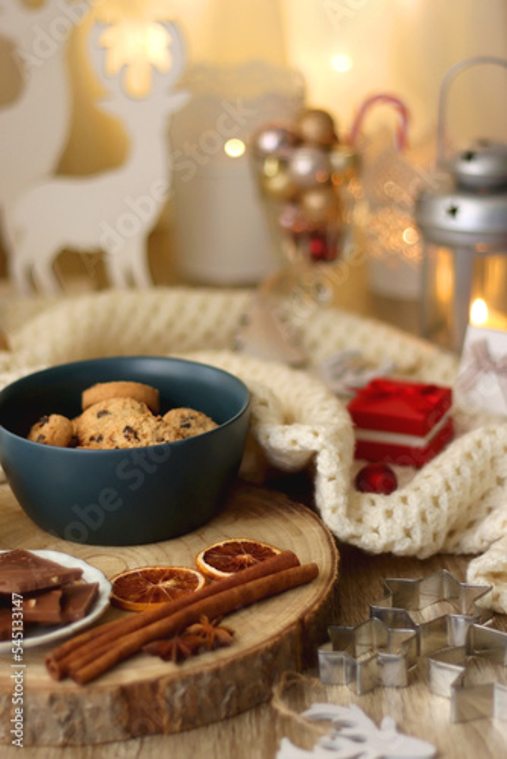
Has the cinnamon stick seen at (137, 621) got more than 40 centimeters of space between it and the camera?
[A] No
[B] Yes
B
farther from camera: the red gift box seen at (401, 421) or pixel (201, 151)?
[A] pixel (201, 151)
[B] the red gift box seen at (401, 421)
A
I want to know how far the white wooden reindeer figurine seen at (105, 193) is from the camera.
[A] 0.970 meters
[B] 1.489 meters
B
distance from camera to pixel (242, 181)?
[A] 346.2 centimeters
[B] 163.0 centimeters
B
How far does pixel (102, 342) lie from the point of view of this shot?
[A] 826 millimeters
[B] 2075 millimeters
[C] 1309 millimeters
C
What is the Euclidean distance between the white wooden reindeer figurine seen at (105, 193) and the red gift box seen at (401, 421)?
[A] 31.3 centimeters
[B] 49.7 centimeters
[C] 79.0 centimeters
B
